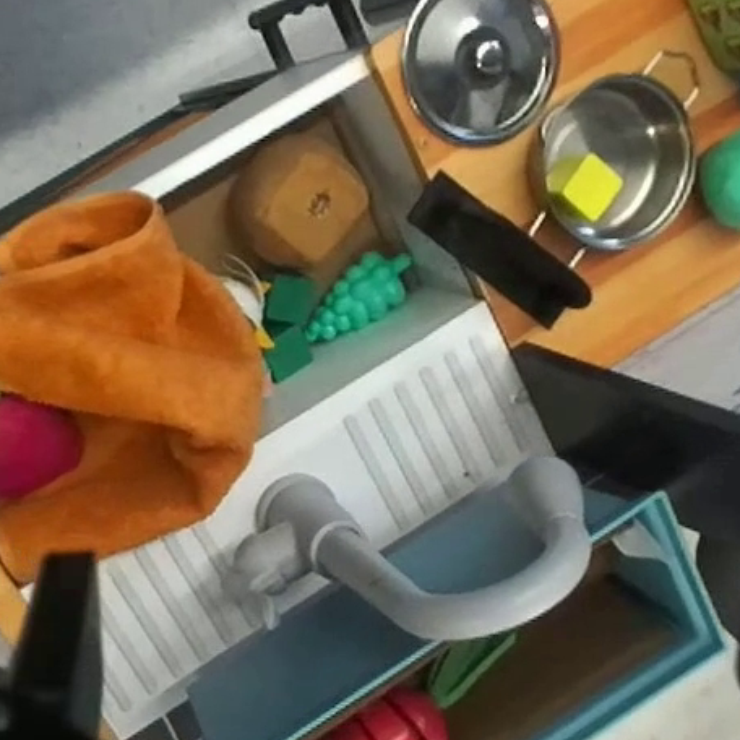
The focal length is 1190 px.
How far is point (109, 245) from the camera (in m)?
0.639
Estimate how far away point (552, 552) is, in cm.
52.1
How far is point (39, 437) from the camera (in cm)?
66.0
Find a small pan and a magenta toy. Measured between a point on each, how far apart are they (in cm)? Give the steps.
Small pan: pixel (619, 156), depth: about 68.3 cm
Magenta toy: pixel (23, 448), depth: about 65.9 cm
Difference in the image plane: about 37.7 cm
Depth difference = 68.3 - 65.9 = 2.4 cm
Distance = sqrt(difference in the image plane^2 + depth difference^2) = sqrt(37.7^2 + 2.4^2) = 37.8 cm
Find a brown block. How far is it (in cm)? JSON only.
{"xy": [299, 198], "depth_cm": 69.4}
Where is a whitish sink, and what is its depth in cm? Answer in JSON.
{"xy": [437, 278], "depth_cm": 74.0}
